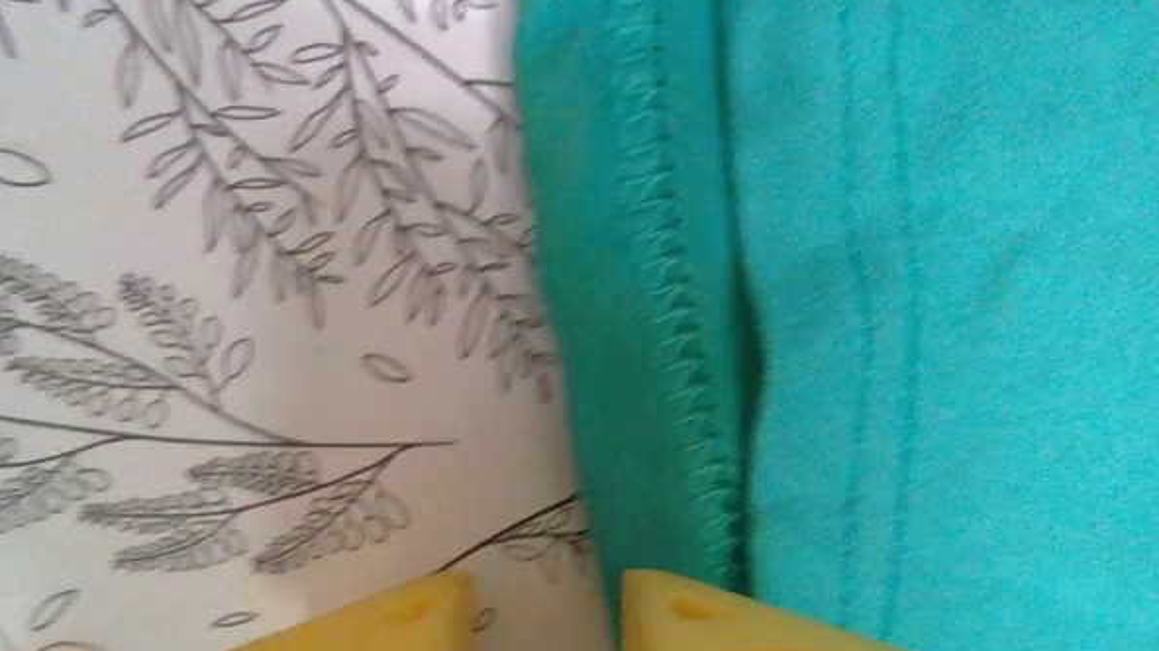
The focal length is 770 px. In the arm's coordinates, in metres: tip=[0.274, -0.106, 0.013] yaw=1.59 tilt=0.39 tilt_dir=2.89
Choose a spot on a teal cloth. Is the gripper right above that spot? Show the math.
Teal cloth: pixel (838, 95)
Going straight down, the gripper lands at: (550, 597)
Offset right in the picture ~ 0.032 m
Offset up in the picture ~ 0.060 m
Picture right, in the arm's axes = (cos(yaw), sin(yaw)) = (cos(1.59), sin(1.59)) = (-0.019, 1.000)
Picture up, in the arm's axes = (-sin(yaw), cos(yaw)) = (-1.000, -0.019)
Move = offset right * picture right + offset up * picture up = 0.032 * (-0.019, 1.000) + 0.060 * (-1.000, -0.019) = (-0.061, 0.031) m
Target = tip + move = (0.274, -0.106) + (-0.061, 0.031) = (0.213, -0.075) m
Length of the move = sqrt((-0.061)**2 + 0.031**2) = 0.068 m
Lined up (within 0.02 m)? 0.068 >= 0.02, so no
